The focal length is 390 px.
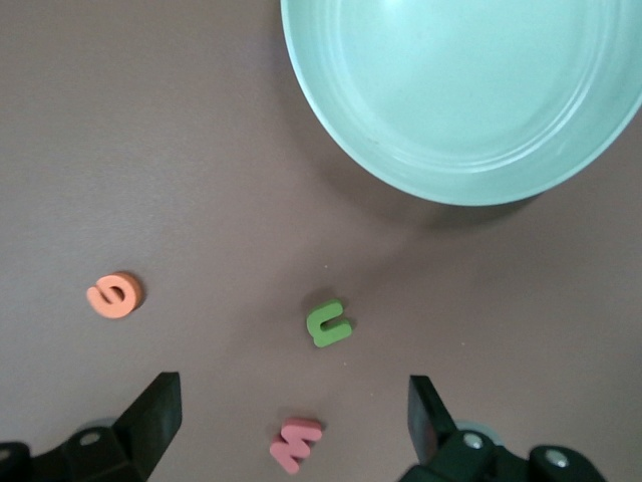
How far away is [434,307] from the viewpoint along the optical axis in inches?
9.51

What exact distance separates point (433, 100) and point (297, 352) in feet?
0.55

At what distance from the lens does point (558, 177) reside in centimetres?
20.4

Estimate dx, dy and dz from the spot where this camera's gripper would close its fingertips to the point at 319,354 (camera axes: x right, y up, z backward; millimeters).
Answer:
(8, -10, -79)

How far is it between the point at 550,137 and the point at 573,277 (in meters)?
0.09

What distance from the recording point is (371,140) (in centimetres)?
21.0

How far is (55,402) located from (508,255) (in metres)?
0.29

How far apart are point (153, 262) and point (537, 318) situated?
24.0cm

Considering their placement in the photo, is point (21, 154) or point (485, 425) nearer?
point (21, 154)

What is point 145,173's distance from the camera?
0.715 feet

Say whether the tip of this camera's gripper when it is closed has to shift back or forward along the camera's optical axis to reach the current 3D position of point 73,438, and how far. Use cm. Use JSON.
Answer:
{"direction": "back", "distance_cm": 5.8}

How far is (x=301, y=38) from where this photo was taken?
192mm

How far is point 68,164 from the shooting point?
21.5 centimetres

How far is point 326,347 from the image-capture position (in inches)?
9.54

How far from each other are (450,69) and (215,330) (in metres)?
0.20

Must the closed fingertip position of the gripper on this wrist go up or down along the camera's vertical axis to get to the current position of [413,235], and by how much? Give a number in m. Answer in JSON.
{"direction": "up", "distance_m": 0.064}

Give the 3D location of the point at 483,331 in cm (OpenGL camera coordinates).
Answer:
(10.2, -5.7, -24.6)

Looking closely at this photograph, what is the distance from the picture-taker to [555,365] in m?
0.25

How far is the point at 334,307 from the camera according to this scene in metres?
0.23

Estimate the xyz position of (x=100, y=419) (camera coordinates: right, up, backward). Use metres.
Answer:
(-0.140, -0.111, -0.241)

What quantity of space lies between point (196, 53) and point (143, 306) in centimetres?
14.7

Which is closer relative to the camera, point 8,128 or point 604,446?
point 8,128

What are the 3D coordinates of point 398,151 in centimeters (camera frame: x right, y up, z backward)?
(4.1, 5.0, -21.4)

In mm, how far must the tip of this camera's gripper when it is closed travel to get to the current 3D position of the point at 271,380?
87
